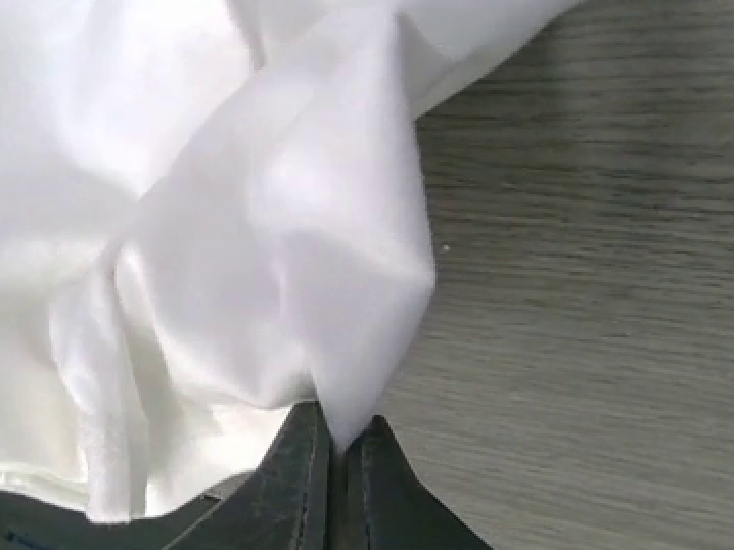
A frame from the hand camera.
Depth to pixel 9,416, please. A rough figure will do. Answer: about 0.17 m
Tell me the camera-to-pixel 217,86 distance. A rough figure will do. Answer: about 0.20 m
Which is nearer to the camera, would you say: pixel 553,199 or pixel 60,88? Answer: pixel 553,199
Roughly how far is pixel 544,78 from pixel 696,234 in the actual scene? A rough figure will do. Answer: about 0.05 m
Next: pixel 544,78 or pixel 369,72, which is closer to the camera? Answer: pixel 369,72
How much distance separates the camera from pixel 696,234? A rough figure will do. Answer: about 0.18 m
